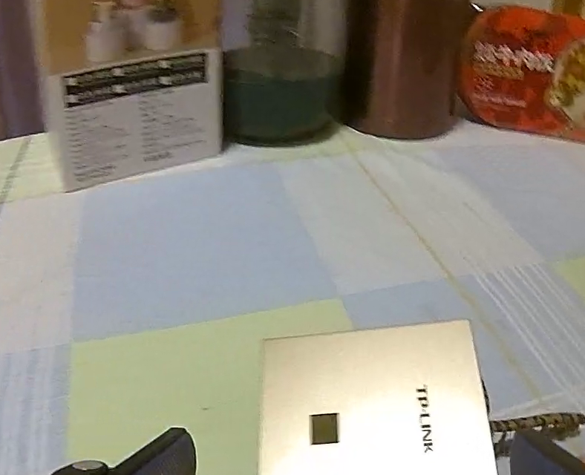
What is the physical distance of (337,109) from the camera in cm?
49.1

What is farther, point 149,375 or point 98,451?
point 149,375

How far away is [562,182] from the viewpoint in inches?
17.13

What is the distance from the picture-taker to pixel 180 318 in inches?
11.28

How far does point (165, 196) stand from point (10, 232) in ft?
0.379

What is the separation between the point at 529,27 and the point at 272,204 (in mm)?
327

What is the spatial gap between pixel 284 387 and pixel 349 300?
0.315ft

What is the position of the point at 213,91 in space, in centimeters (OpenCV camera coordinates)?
(-6.2, -11.3, 41.8)

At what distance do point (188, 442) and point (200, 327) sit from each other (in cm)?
14.9

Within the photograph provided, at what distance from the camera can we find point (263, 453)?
7.74 inches

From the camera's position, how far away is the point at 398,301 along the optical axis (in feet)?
0.983

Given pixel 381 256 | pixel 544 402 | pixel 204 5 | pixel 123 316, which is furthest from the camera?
pixel 204 5

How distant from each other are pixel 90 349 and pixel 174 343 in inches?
1.73

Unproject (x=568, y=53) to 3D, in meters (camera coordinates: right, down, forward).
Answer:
(0.270, -0.194, 0.490)

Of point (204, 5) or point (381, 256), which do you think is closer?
point (381, 256)

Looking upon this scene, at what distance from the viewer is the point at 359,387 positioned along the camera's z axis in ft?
0.683

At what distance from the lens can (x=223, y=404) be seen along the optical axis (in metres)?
0.239

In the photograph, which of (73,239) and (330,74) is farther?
(330,74)

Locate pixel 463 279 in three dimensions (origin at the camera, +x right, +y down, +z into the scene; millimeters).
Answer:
(101, 24, 318)

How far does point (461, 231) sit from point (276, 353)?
18.8 centimetres

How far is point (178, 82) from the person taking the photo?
0.399 meters

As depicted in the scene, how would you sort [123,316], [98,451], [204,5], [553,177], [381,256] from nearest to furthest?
1. [98,451]
2. [123,316]
3. [381,256]
4. [204,5]
5. [553,177]

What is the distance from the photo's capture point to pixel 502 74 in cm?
50.8
